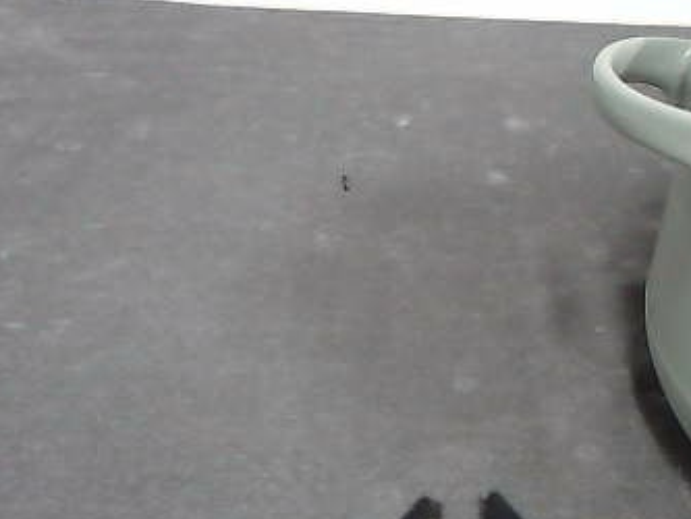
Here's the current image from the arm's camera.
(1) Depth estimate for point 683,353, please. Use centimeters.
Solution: 27.3 cm
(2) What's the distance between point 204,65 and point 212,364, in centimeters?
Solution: 31.3 cm
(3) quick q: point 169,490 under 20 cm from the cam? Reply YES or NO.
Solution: NO
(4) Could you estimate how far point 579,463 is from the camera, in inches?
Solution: 11.7 in
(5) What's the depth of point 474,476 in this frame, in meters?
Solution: 0.295 m
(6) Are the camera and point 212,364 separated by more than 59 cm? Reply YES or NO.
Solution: NO
